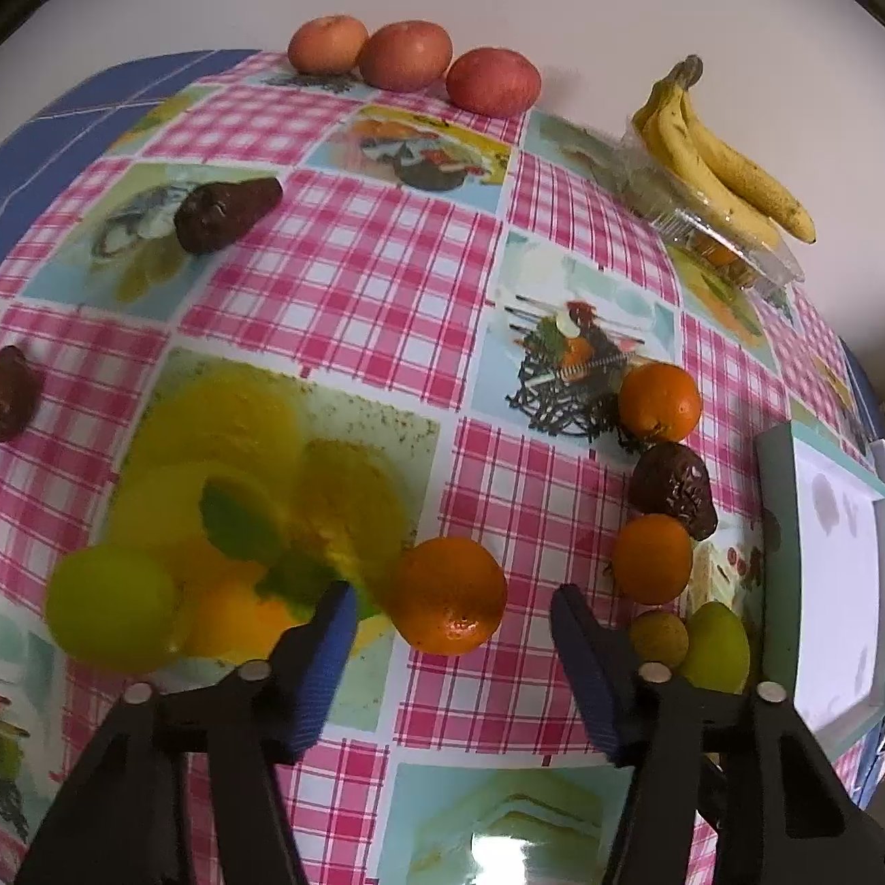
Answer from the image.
When the yellow-green fruit at pixel (109, 605) and the checked tablecloth at pixel (334, 286) are compared by camera distance, the farther is the checked tablecloth.
The distance from the camera to the orange at pixel (450, 596) comes out to eleven centimetres.
The estimated width of the orange at pixel (450, 596) is four centimetres.
